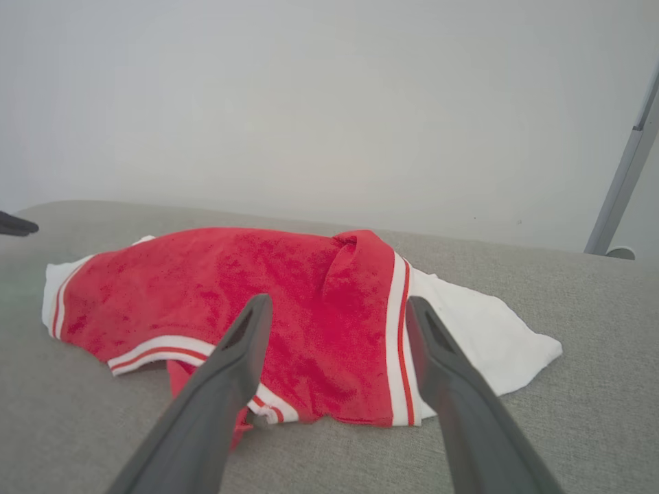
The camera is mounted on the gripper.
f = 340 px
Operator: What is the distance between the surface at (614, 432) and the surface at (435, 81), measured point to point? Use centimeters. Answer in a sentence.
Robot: Going straight from the surface at (614, 432) to the surface at (435, 81) covers 42.8 cm.
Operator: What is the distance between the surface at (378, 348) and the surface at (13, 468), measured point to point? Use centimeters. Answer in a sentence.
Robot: Going straight from the surface at (378, 348) to the surface at (13, 468) covers 24.6 cm.
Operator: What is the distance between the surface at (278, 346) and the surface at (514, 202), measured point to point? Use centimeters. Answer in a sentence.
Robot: Going straight from the surface at (278, 346) to the surface at (514, 202) covers 44.5 cm.
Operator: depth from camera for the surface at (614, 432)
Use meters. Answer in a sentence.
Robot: The distance from the camera to the surface at (614, 432) is 0.193 m.
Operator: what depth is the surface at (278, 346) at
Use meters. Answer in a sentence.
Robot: The surface at (278, 346) sits 0.224 m from the camera.
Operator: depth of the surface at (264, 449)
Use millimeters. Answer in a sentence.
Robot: The surface at (264, 449) lies at roughly 204 mm from the camera.
